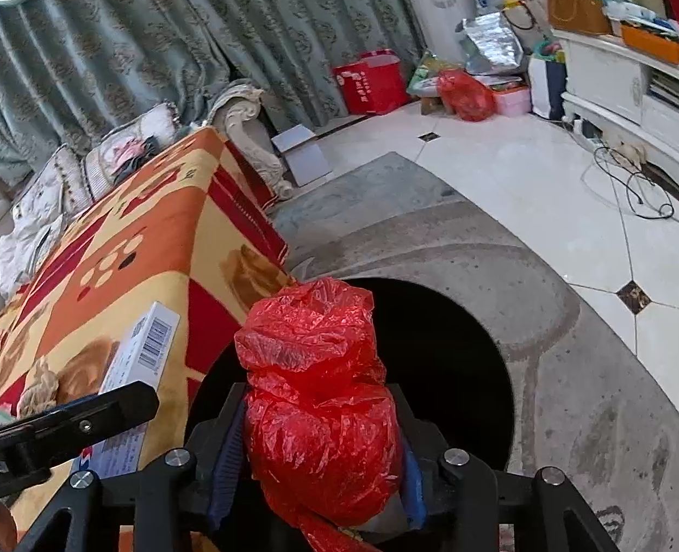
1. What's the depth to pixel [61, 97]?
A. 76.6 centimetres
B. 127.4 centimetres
B
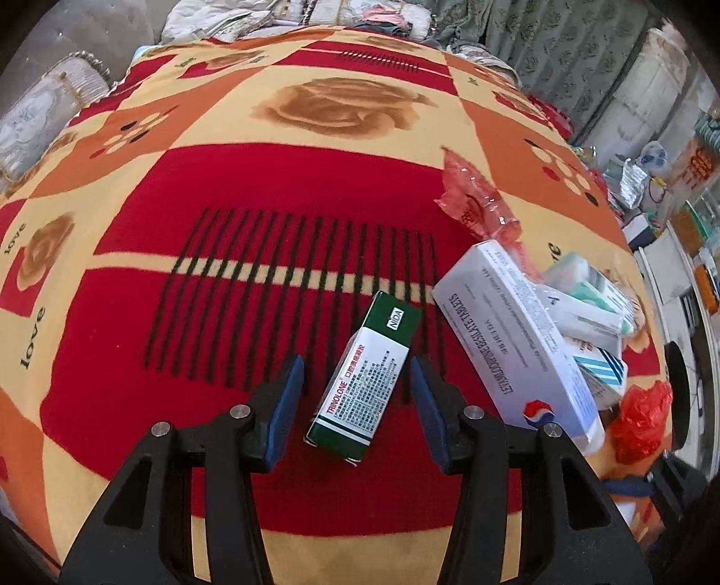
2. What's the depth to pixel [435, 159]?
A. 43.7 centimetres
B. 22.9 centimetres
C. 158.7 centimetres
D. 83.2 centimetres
B
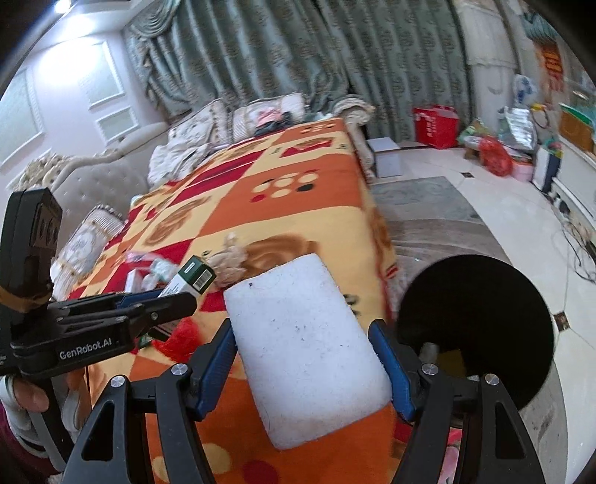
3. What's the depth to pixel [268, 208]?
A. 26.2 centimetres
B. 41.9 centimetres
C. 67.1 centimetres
B
